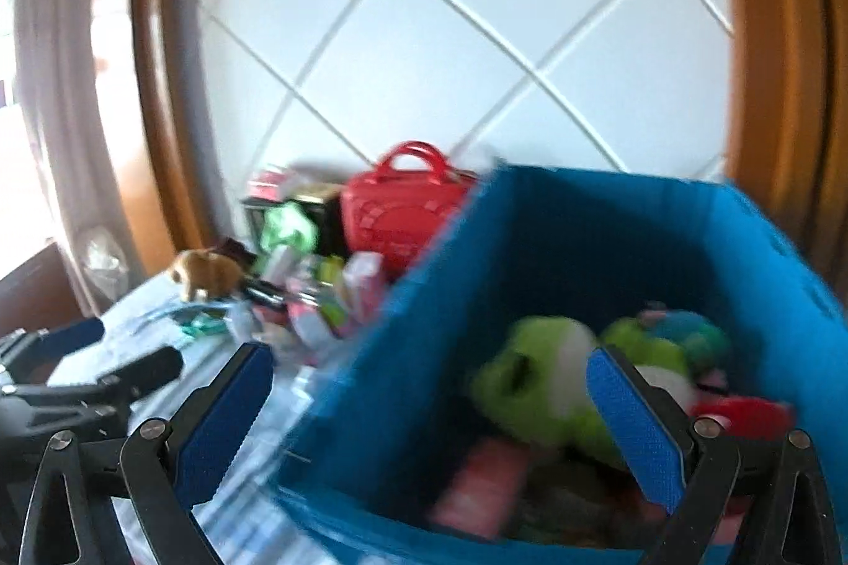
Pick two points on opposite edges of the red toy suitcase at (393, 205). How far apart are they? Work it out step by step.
Real size ≈ 27.9 cm
Edges: (354, 251), (440, 152)
Size in the image = √((440 - 354)² + (251 - 152)²) = 131 px
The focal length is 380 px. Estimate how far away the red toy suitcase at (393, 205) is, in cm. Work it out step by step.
Depth = focal length × real size / size in the image = 380 × 27.9 / 131 = 80.9 cm
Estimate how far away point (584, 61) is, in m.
0.688
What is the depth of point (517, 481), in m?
0.258
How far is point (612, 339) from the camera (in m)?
0.330
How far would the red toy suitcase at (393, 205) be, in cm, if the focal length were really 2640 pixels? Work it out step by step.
Depth = focal length × real size / size in the image = 2640 × 27.9 / 131 = 562.3 cm
